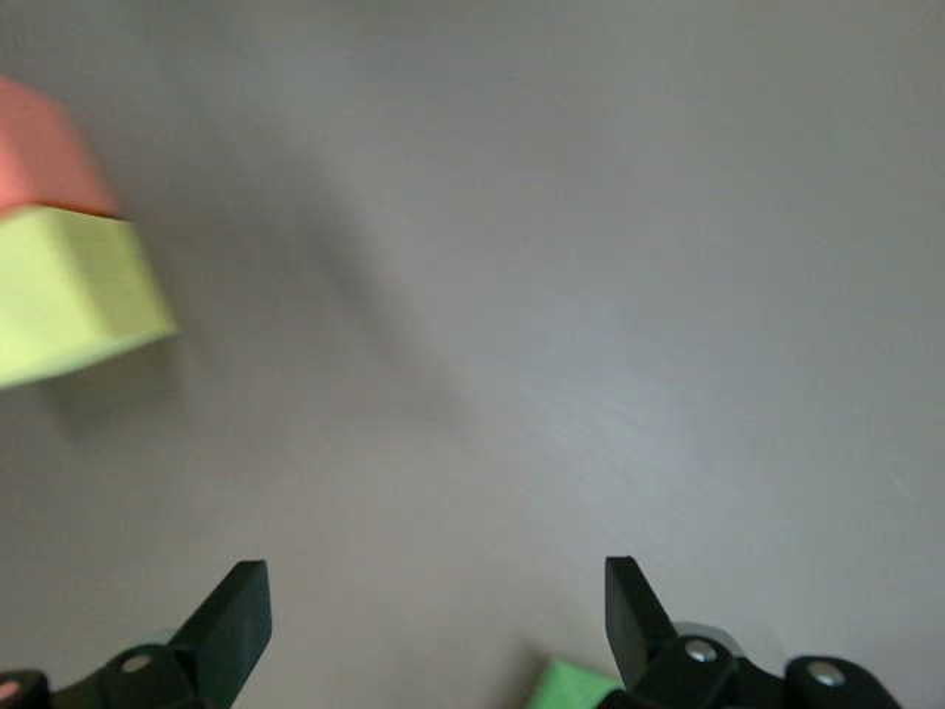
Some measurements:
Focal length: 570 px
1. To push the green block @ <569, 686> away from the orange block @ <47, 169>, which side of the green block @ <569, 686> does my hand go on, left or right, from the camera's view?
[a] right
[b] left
b
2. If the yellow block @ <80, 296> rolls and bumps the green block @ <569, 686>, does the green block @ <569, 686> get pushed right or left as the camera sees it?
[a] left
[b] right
b
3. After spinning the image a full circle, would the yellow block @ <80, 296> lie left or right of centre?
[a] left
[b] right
a
